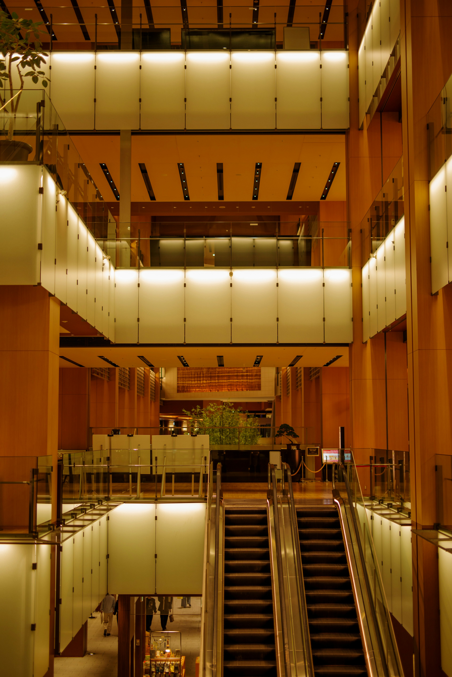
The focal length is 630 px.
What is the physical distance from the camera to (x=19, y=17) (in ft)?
54.9

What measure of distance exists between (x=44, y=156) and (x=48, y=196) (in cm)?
54

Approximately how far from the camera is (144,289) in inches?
579

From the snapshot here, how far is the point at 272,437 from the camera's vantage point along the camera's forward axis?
1762 cm

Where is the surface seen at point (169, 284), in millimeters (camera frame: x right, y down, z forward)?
(-1316, -1253, 14719)

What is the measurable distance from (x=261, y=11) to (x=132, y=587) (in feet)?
47.8

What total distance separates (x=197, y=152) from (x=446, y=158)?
29.7 ft

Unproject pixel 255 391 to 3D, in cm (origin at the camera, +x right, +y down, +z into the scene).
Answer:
(168, 297, 3566)

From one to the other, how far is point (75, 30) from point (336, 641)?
1491cm

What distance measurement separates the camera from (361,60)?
14789 millimetres

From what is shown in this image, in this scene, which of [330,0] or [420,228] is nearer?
[420,228]

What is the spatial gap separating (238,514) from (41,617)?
462 cm

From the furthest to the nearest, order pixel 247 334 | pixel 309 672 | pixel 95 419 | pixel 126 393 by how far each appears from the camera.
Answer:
pixel 126 393, pixel 95 419, pixel 247 334, pixel 309 672

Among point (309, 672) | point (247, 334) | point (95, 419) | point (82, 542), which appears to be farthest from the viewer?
point (95, 419)

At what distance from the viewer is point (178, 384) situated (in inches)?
1484

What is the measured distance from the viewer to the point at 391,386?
13.6m

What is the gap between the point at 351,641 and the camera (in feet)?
30.1

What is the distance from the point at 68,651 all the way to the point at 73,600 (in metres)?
10.4

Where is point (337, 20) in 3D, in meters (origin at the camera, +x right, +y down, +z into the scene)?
(2.96, -8.44, 16.80)

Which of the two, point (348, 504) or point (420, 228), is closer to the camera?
point (420, 228)

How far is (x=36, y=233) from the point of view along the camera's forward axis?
8.52m

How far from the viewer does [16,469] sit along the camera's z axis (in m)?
7.89

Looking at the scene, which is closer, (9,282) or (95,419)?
(9,282)
